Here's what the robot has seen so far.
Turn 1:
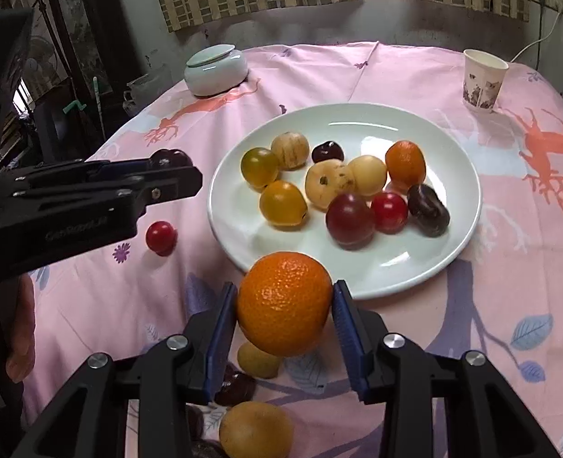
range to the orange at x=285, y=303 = 10 centimetres.
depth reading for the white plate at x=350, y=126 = 32 centimetres.
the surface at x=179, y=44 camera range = 119 centimetres.
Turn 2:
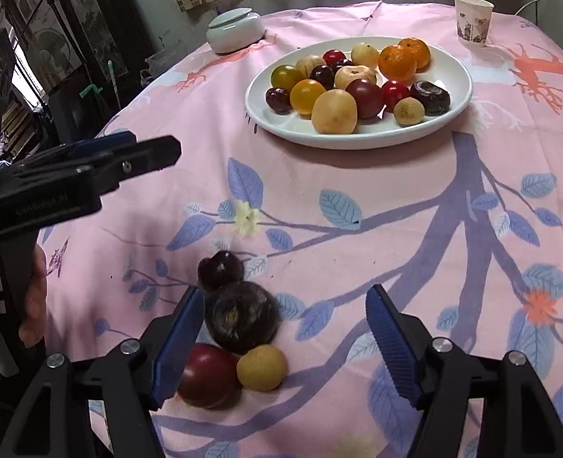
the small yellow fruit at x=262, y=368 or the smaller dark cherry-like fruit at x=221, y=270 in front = The small yellow fruit.
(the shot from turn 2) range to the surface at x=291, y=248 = 20 centimetres.
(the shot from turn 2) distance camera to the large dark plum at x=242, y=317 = 16 centimetres.
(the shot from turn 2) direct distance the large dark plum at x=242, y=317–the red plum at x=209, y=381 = 4 centimetres.
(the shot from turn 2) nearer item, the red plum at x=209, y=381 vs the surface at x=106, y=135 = The red plum at x=209, y=381.
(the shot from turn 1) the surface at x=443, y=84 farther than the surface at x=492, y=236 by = 18 centimetres.
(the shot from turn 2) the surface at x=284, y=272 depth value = 19 centimetres.
